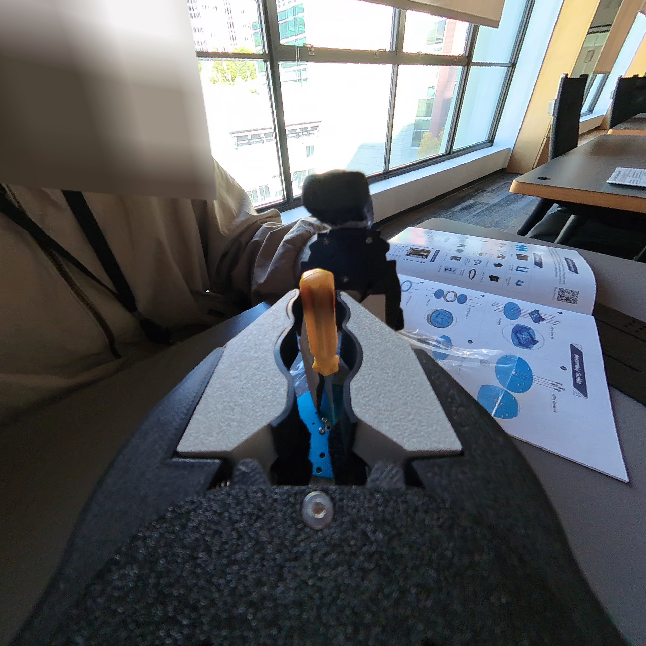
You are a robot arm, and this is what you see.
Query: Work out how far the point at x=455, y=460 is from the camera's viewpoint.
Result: Estimated at 0.06 m.
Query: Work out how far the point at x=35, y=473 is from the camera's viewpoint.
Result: Estimated at 0.22 m.
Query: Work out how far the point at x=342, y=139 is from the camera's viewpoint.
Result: Estimated at 2.24 m.
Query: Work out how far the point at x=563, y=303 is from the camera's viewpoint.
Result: Estimated at 0.34 m.
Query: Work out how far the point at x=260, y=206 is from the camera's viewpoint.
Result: Estimated at 2.00 m.
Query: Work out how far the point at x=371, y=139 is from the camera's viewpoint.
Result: Estimated at 2.43 m.
